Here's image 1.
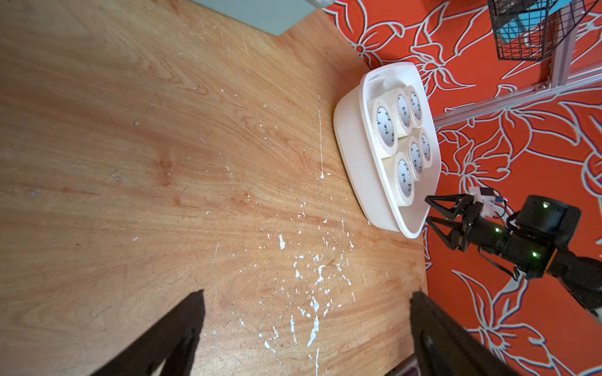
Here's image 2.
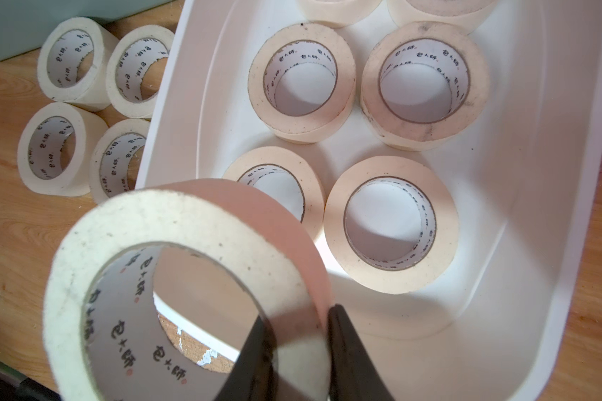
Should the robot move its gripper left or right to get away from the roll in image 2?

right

